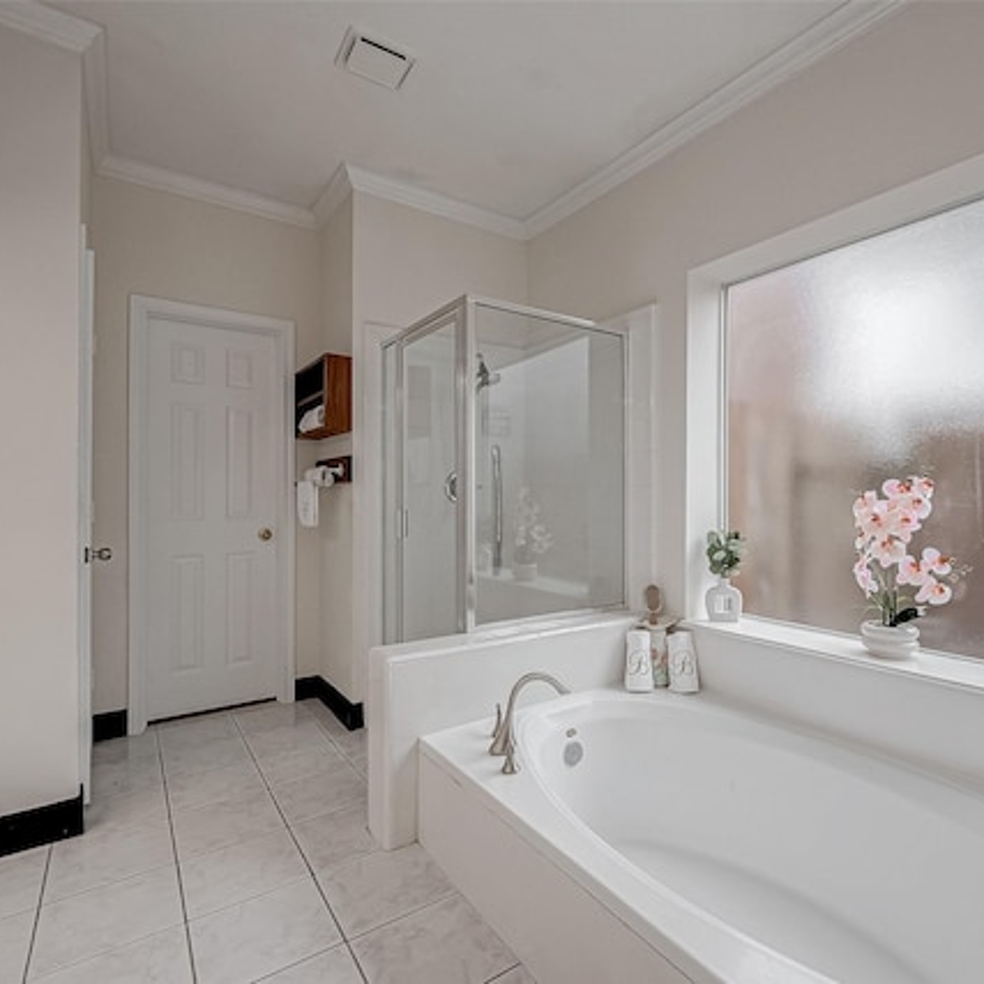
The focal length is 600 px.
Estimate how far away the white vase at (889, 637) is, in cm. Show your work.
Endpoints: (861, 639), (919, 642)
True size ≈ 17.8 cm
Size in the image = √((919 - 861)² + (642 - 639)²) = 58 px
Distance from the camera = focal length × true size / size in the image = 600 × 17.8 / 58 = 184.1 cm
